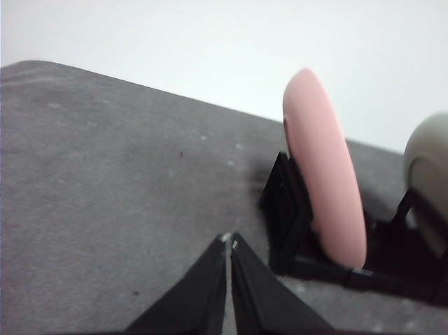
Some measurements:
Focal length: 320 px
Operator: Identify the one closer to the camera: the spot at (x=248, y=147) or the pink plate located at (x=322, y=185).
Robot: The pink plate located at (x=322, y=185).
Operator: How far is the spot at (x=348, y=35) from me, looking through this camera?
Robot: Approximately 65.9 cm.
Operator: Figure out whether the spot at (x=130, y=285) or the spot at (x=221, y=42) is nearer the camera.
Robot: The spot at (x=130, y=285).
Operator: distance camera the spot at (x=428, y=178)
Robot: Approximately 35.2 cm.
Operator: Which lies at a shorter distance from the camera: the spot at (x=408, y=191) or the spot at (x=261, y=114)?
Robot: The spot at (x=408, y=191).
